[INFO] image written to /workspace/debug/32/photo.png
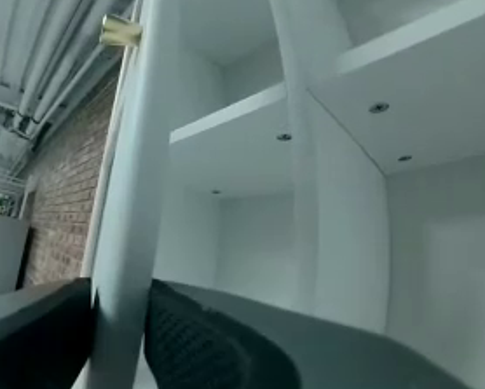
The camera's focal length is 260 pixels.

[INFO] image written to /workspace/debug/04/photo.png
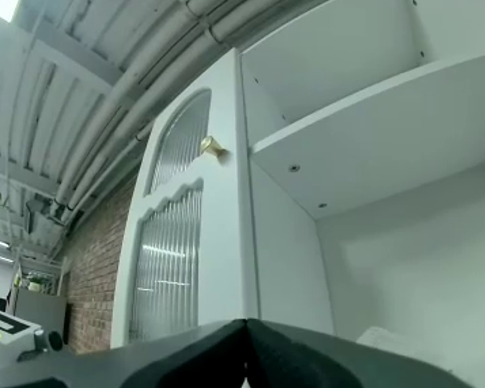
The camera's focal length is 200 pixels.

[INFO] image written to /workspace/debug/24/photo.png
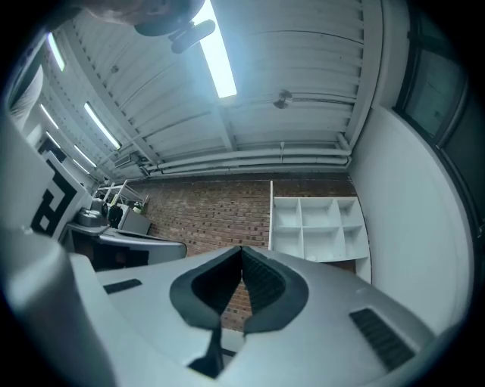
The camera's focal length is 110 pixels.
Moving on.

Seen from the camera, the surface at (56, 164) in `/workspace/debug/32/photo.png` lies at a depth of 169.9 cm.
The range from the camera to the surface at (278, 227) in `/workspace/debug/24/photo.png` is 102.6 cm.
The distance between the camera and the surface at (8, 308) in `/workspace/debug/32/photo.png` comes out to 5.5 cm.
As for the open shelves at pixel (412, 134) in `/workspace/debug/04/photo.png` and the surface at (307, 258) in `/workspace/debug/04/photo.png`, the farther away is the surface at (307, 258) in `/workspace/debug/04/photo.png`.
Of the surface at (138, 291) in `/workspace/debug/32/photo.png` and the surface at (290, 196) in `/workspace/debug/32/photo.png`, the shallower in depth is the surface at (138, 291) in `/workspace/debug/32/photo.png`.
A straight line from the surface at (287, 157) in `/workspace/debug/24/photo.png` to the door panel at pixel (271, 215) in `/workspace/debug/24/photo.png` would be 98.8 cm long.
